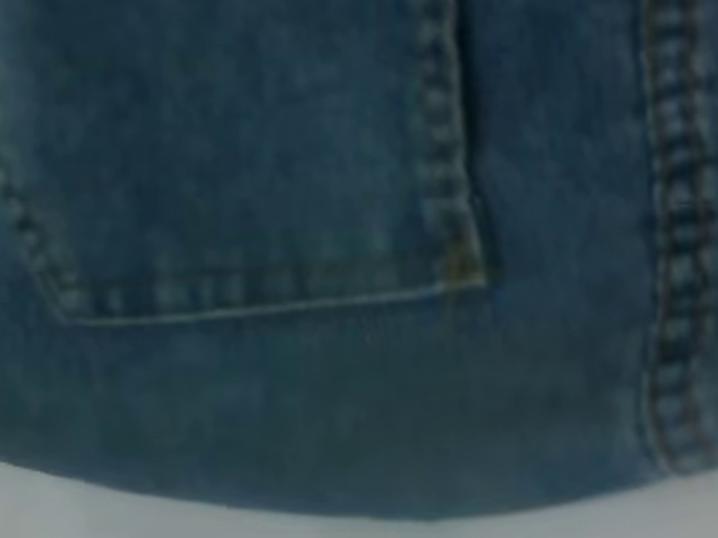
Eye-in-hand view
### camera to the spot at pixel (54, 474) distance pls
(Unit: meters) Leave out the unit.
0.305

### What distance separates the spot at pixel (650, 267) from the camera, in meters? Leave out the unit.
0.215

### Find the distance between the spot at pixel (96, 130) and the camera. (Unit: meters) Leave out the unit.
0.286

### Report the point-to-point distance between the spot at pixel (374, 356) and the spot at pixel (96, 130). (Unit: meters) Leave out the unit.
0.083

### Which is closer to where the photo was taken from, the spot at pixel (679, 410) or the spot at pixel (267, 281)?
spot at pixel (679, 410)

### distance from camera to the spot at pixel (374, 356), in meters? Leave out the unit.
0.249

